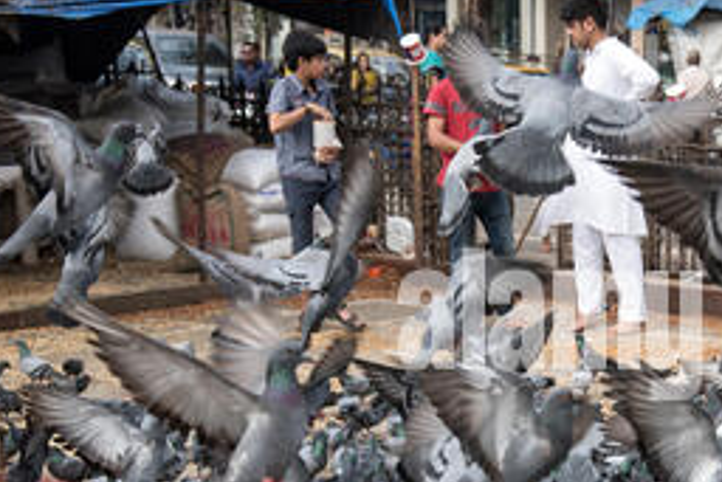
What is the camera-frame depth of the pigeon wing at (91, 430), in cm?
473.4
